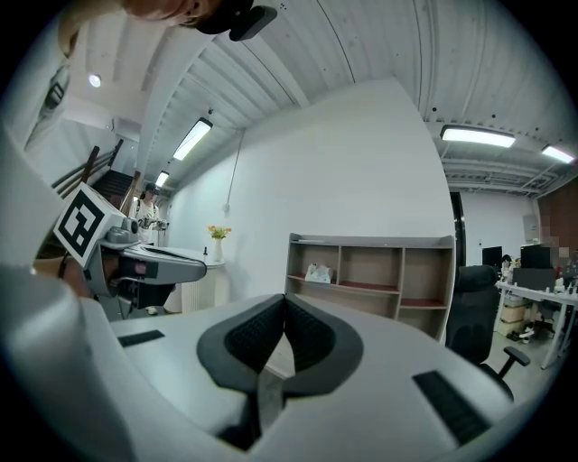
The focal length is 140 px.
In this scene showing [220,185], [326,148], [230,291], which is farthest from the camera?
[220,185]

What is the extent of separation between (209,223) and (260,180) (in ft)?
3.440

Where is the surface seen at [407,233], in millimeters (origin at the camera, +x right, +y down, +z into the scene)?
(656, 29, 603)

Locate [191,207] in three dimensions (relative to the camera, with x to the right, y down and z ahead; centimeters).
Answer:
(-185.9, -38.9, 231.8)

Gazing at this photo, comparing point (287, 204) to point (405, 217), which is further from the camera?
point (287, 204)

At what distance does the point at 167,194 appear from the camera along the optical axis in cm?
400.3

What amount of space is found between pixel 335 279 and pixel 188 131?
2.894 meters

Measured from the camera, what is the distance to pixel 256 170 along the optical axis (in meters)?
1.382

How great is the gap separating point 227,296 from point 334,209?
1.367 m

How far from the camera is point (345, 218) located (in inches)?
32.02

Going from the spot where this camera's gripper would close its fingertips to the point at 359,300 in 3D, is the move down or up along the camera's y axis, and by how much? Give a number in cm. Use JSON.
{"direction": "down", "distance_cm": 36.3}

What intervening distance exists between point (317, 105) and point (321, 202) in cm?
109.6

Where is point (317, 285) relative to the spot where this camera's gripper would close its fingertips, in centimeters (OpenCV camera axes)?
(19.9, 32.0, 72.3)

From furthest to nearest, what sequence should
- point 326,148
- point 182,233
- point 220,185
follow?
1. point 182,233
2. point 220,185
3. point 326,148

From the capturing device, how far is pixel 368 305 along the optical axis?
64.8cm

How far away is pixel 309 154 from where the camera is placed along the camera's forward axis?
1.043 metres

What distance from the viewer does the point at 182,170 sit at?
9.492ft

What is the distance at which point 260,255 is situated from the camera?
114.4 cm

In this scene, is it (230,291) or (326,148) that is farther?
(230,291)

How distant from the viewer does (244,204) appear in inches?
54.68

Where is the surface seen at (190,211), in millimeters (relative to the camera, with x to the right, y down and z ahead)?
(-1921, -323, 2344)

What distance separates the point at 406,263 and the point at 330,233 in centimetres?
48.2

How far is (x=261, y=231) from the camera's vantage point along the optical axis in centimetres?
118.4

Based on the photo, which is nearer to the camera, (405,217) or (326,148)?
(405,217)

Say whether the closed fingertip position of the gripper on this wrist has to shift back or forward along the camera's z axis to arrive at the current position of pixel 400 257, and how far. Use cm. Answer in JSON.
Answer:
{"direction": "forward", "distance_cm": 44.0}

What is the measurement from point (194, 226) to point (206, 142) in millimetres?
1537

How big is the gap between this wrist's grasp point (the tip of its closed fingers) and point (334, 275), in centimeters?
77.2
